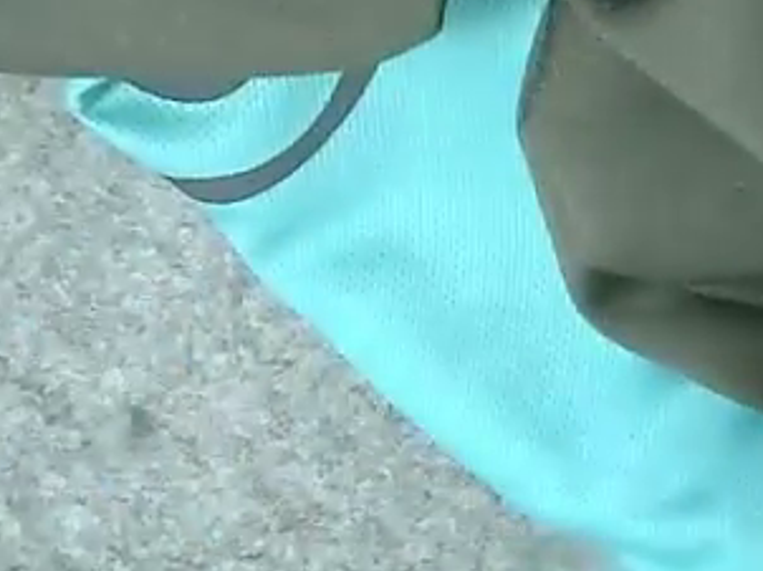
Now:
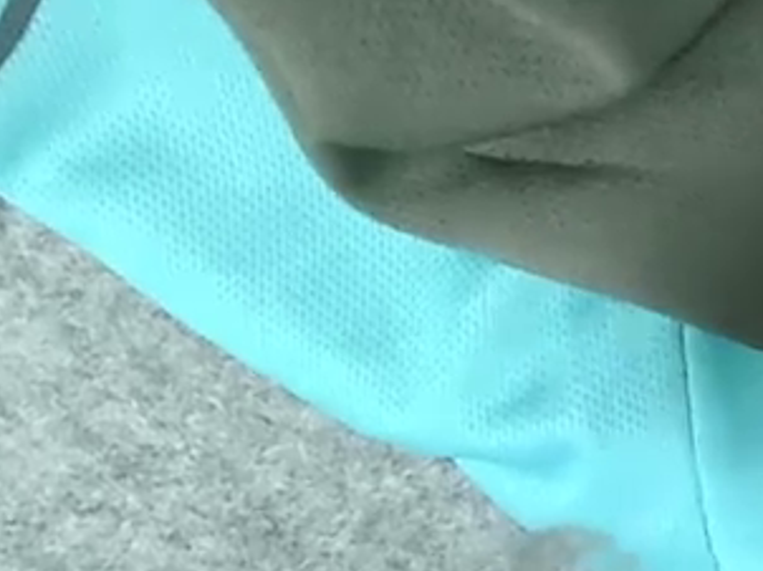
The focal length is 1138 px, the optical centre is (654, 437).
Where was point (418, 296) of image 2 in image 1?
[603, 402]
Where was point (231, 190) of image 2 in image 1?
[459, 295]
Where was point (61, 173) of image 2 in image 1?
[316, 262]
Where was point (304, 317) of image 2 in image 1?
[502, 407]
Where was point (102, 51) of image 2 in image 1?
[381, 170]
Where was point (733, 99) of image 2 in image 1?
out of view
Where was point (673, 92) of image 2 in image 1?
out of view
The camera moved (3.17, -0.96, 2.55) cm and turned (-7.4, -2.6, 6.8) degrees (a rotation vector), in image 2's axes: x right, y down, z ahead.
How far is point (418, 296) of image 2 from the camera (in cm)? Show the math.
Match in image 1: (603, 402)
Lens distortion: small
With the camera's turn undone = (603, 402) rotated by (7.4, 2.6, -6.8) degrees = (642, 257)
Shift in x = 642 - 418 = 224 px
Pixels from centre = 642 - 654 = -12 px
Depth = (focal length × move right - pixels from centre × move ahead) / shift = (1138 × 3.17 - (-12) × 2.55) / 224 = (3607.46 - (-30.6)) / 224 = 3638.06 / 224 = 16.2 cm
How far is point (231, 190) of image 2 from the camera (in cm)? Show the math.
Match in image 1: (459, 295)
Lens distortion: small
With the camera's turn undone = (459, 295) rotated by (7.4, 2.6, -6.8) degrees = (483, 166)
Shift in x = 483 - 231 = 252 px
Pixels from centre = 483 - 654 = -171 px
Depth = (focal length × move right - pixels from centre × move ahead) / shift = (1138 × 3.17 - (-171) × 2.55) / 252 = (3607.46 - (-436.05)) / 252 = 4043.51 / 252 = 16.0 cm
